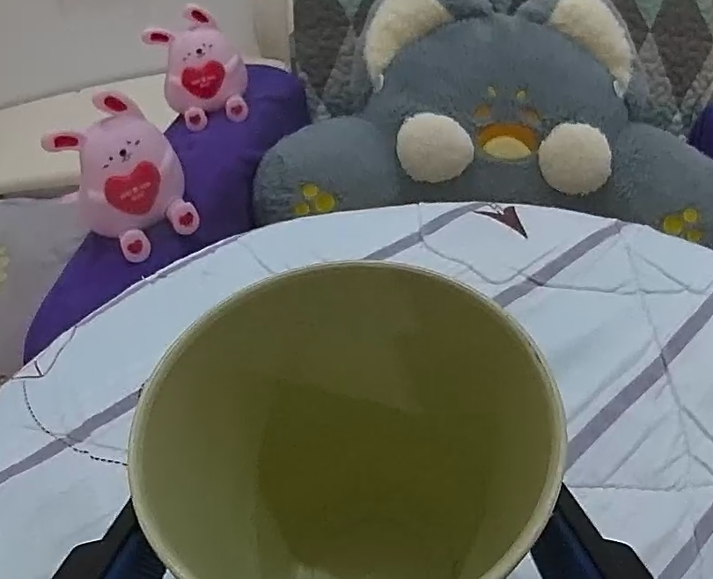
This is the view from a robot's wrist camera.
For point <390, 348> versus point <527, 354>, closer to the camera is point <527, 354>.
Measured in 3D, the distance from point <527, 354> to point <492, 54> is 24.9 inches.
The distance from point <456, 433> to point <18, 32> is 57.0 inches.
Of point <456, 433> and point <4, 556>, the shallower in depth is point <456, 433>.
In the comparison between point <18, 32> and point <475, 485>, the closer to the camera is point <475, 485>.
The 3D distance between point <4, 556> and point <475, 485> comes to 7.4 inches.
